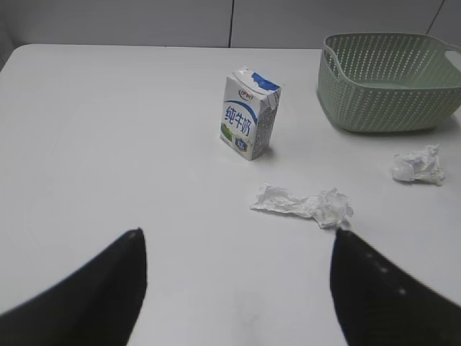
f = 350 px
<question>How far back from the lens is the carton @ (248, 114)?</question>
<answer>Relative to the camera, the carton sits at a depth of 0.392 meters.</answer>
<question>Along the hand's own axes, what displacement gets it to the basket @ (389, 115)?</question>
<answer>The TCP reaches the basket @ (389, 115) after a tool-frame translation of 0.210 meters to the right, 0.043 meters down and 0.373 meters forward.</answer>
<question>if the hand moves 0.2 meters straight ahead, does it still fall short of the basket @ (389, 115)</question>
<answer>yes</answer>
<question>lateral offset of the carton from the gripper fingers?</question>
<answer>To be in line with the carton, the fingertips should slide 0.016 meters to the right.</answer>
